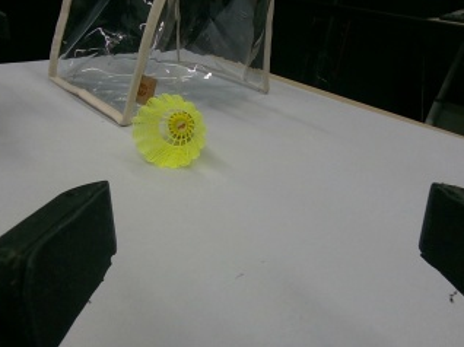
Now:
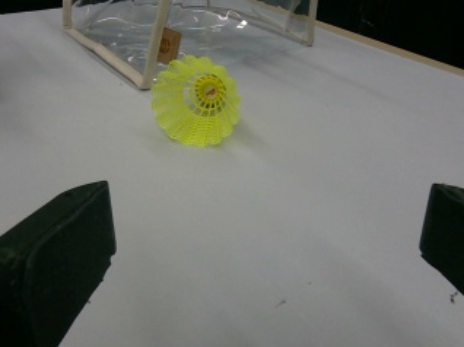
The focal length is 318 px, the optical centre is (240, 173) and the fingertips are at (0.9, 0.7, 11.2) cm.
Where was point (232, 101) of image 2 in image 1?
[199, 130]
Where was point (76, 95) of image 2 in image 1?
[63, 129]
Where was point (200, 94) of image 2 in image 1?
[173, 127]
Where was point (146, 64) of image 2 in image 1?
[126, 104]
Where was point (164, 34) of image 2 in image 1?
[142, 79]
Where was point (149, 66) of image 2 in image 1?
[129, 106]
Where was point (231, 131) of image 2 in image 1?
[198, 155]
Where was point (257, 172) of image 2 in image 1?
[222, 187]
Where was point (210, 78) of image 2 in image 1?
[181, 114]
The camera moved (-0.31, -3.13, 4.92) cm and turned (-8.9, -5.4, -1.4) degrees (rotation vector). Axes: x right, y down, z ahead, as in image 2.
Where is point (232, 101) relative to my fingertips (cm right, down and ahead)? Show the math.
Match in image 1: (199, 130)
Lens distortion: small
Without the rotation = (199, 130) rotated by (8.9, 5.4, 1.4) degrees = (230, 78)
Parallax in y = 78 − 101 = -23 px
Pixels from centre = 78 − 173 = -95 px
Depth = (focal length × move down − pixels from centre × move ahead) ÷ parallax = (318 × (-3.13) − (-95) × 4.92) ÷ (-23) = (-995.34 − (-467.4)) ÷ (-23) = -527.94 ÷ (-23) = 23.0 cm
Right of the camera = (x − centre x) × depth ÷ focal length = (232 − 240) × 23.0 ÷ 318 = -0.6 cm
Down from the camera = (y − centre y) × depth ÷ focal length = (101 − 173) × 23.0 ÷ 318 = -5.2 cm
Offset = (right, down, depth) − fingertips = (-0.6, -5.2, 23.0) − (0.9, 0.7, 11.2) = (-1.5, -5.9, 11.8) cm
Is that point where the fingertips would close? no
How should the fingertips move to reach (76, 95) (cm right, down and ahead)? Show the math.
Match in image 1: (63, 129)
Lens distortion: small
Without the rotation = (63, 129) rotated by (8.9, 5.4, 1.4) degrees = (97, 76)
Parallax in x = 97 − 76 = 21 px
Pixels from centre = 97 − 240 = -143 px
Depth = (focal length × move right − pixels from centre × move ahead) ÷ parallax = (318 × (-0.31) − (-143) × 4.92) ÷ 21 = (-98.58 − (-703.56)) ÷ 21 = 604.98 ÷ 21 = 28.8 cm
Right of the camera = (x − centre x) × depth ÷ focal length = (76 − 240) × 28.8 ÷ 318 = -14.9 cm
Down from the camera = (y − centre y) × depth ÷ focal length = (95 − 173) × 28.8 ÷ 318 = -7.1 cm
Offset = (right, down, depth) − fingertips = (-14.9, -7.1, 28.8) − (0.9, 0.7, 11.2) = (-15.8, -7.8, 17.6) cm
Is that point where the fingertips would close? no
